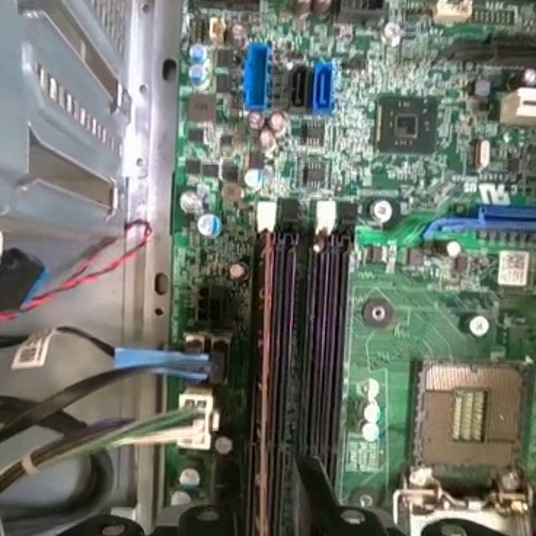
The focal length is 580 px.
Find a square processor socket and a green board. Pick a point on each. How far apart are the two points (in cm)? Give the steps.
Square processor socket: pixel (468, 424), depth ≈ 22.4 cm
Green board: pixel (417, 133), depth ≈ 21.6 cm
Difference in the image plane ≈ 11.4 cm
Depth difference = 22.4 - 21.6 = 0.8 cm
Distance = √(difference in the image plane² + depth difference²) = √(11.4² + 0.8²) = 11.4 cm
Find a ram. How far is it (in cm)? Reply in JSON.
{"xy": [267, 364], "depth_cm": 21.5}
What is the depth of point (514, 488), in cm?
22.4
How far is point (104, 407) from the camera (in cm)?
23.8
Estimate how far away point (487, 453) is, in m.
0.223
